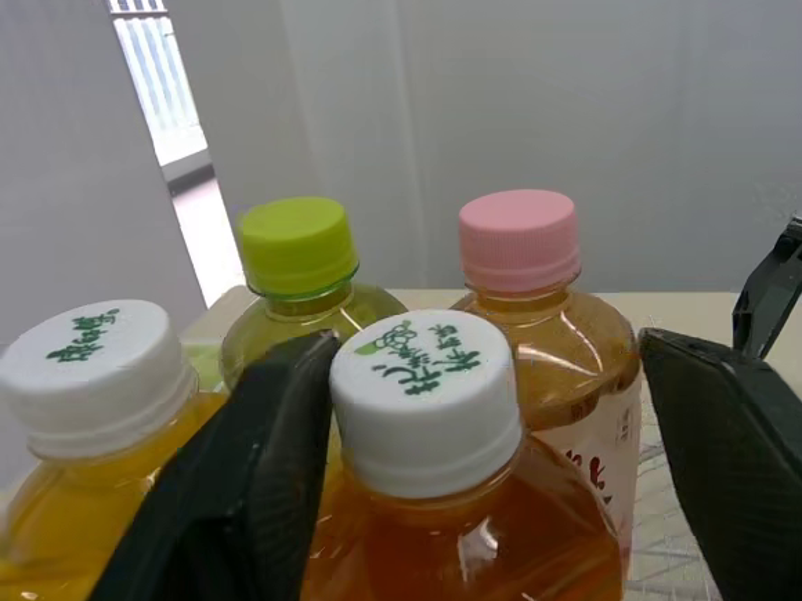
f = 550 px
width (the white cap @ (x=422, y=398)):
2.9 centimetres
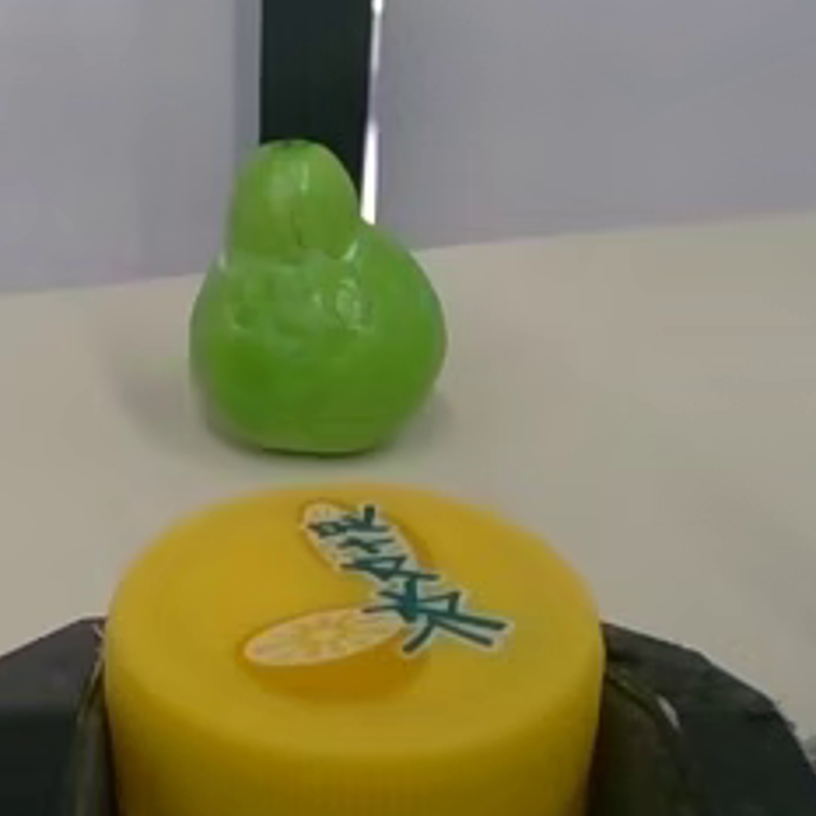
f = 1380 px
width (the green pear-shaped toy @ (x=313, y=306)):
7.1 centimetres
